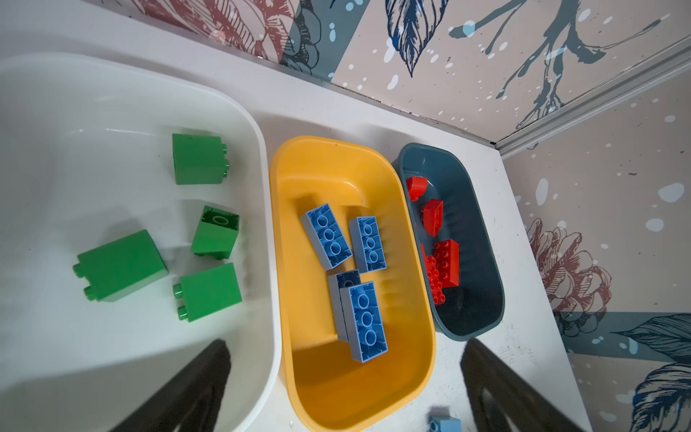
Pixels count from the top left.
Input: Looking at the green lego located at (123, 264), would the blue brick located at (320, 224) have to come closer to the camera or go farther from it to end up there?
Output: closer
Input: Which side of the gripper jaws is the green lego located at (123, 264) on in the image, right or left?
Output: left
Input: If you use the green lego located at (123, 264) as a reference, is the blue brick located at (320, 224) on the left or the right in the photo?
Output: right
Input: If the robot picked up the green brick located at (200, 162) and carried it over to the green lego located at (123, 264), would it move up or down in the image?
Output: down
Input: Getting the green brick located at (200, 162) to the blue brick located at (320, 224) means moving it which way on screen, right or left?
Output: right
